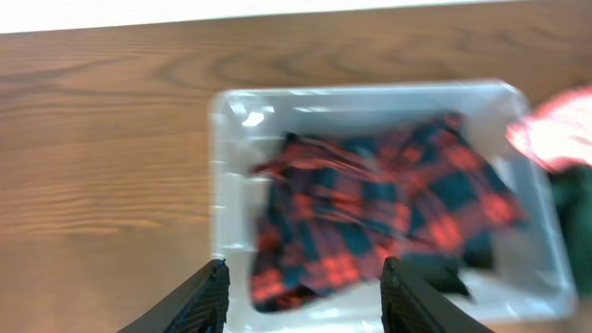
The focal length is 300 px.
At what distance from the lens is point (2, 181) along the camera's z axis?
44.6 cm

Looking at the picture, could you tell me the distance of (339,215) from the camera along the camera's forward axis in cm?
33.0

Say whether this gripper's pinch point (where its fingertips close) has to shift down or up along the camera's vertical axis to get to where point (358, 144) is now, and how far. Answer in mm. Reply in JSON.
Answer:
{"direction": "up", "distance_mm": 63}

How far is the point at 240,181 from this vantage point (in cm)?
40.1

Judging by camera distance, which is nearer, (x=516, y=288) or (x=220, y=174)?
(x=220, y=174)

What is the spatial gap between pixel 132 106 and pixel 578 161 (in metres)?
0.696

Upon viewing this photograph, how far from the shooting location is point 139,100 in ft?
1.603

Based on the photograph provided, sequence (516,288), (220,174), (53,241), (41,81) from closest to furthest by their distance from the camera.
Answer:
(220,174), (516,288), (53,241), (41,81)

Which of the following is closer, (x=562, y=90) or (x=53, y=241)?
(x=53, y=241)

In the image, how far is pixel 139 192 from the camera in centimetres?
45.5

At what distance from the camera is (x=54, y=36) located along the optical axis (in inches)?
19.90

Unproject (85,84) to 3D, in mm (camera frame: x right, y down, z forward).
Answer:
(-350, -136, 489)

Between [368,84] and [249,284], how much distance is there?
375 mm

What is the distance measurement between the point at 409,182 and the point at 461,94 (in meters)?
0.140

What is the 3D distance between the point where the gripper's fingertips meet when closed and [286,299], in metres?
0.289

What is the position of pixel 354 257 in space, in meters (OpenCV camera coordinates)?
(0.060, 0.096, 0.319)

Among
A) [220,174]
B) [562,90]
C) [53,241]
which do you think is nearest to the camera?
[220,174]

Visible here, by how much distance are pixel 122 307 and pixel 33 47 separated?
1.479ft

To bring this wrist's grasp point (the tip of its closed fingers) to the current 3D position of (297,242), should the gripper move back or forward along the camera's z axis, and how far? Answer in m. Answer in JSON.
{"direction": "forward", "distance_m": 0.239}

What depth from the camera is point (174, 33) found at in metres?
0.521

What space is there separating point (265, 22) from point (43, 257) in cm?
50.7

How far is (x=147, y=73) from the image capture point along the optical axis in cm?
50.1

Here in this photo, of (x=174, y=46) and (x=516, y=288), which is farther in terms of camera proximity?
(x=174, y=46)

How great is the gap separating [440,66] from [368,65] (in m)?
0.133

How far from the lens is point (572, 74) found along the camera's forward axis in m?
0.553

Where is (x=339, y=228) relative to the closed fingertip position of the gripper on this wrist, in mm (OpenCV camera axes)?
(46, 32, 230)

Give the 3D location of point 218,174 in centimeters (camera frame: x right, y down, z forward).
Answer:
(-8.9, 0.8, 33.7)
